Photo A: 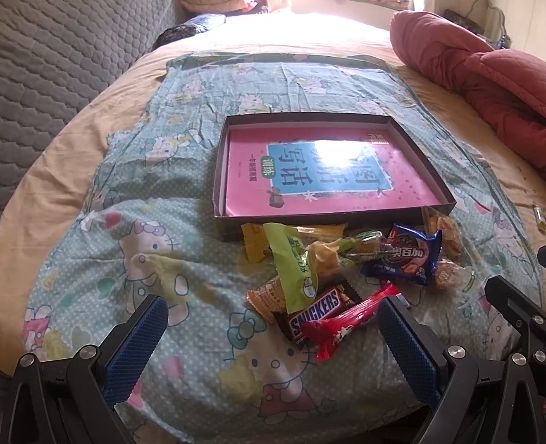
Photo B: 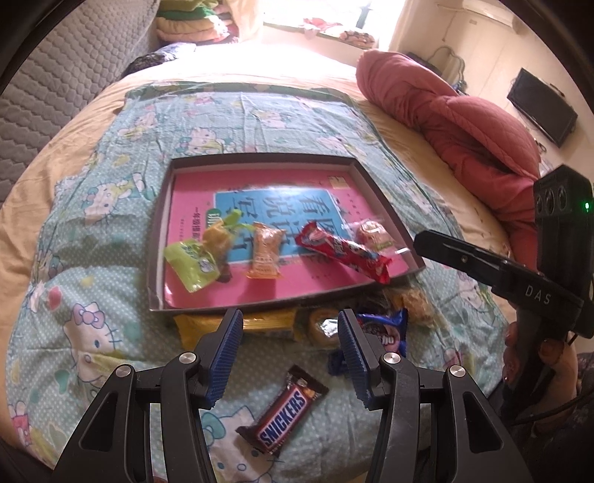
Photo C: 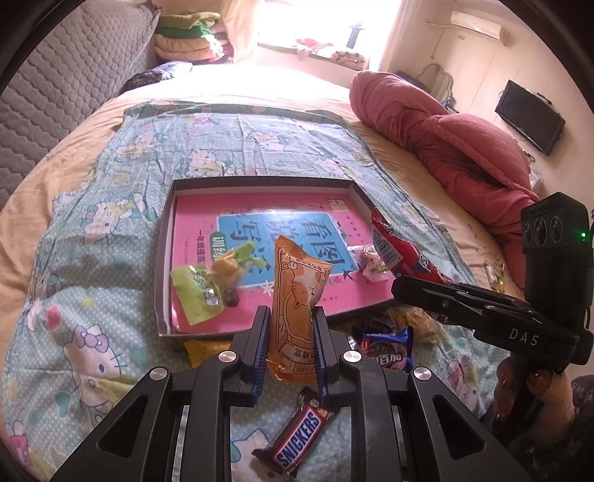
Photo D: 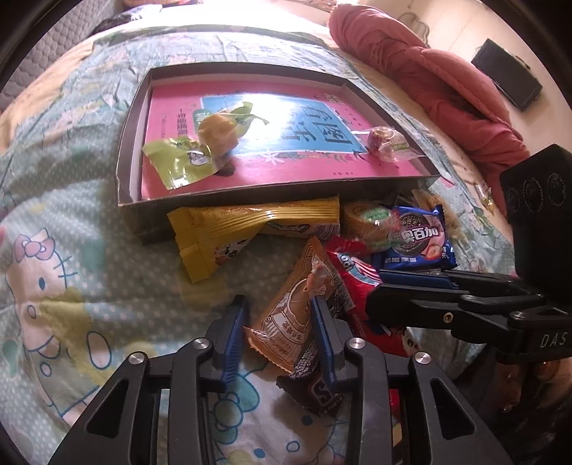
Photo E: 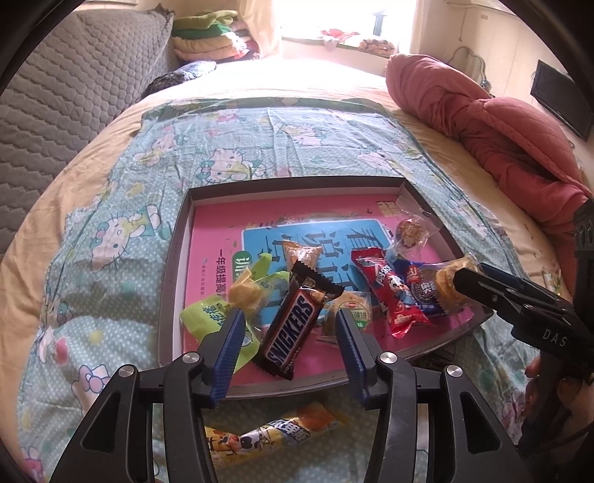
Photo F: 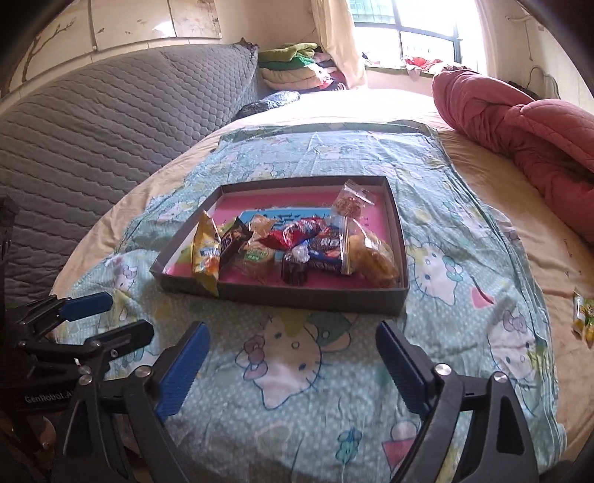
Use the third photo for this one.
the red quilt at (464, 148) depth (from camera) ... 0.515 metres
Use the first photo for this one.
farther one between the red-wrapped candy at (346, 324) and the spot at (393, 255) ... The spot at (393, 255)
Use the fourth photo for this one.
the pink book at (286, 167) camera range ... 0.170 metres
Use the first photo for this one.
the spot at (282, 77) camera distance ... 0.568 metres
